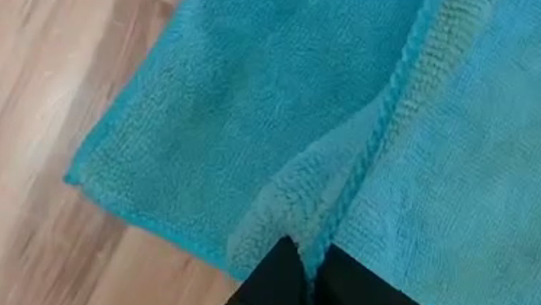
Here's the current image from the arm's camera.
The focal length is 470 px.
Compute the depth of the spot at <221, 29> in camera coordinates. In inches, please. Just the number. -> 6.3
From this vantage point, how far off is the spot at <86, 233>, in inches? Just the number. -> 6.0
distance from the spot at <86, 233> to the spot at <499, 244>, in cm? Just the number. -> 14.3
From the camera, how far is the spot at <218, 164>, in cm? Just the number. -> 15.6
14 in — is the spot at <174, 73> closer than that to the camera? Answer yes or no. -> yes
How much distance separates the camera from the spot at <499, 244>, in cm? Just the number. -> 16.8
